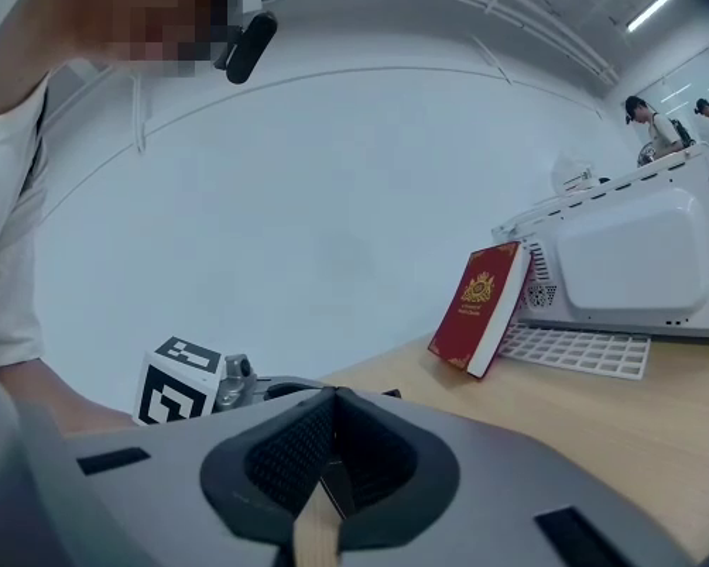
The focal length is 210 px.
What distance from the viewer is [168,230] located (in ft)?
2.353

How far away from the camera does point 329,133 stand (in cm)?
86.2

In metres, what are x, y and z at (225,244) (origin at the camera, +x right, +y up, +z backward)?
(-0.518, 0.158, -0.760)

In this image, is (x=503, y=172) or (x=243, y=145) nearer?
(x=243, y=145)

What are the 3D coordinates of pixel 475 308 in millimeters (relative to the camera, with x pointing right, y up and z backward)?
(252, -51, -416)

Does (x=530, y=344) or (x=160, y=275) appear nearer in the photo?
(x=530, y=344)

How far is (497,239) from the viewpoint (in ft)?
1.470

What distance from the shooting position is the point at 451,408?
1.038 ft

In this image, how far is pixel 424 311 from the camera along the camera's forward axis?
884mm

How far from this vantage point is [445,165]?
0.953m

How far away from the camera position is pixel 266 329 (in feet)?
2.527

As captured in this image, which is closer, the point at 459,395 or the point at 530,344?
the point at 459,395

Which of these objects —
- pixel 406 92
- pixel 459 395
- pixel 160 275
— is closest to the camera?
pixel 459 395

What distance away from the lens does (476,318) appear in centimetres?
39.4

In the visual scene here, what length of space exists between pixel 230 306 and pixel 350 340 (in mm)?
494

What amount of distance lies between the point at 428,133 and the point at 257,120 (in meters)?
0.858

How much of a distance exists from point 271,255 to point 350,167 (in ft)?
1.693

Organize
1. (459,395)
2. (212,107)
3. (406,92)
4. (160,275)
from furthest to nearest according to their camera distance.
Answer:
(406,92)
(212,107)
(160,275)
(459,395)

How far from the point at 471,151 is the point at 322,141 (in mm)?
800

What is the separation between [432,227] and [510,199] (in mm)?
582

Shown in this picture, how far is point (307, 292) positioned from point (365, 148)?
0.702 meters

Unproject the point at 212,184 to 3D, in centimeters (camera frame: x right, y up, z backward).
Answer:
(-61.1, 43.8, -76.1)

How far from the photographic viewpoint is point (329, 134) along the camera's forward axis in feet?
2.828
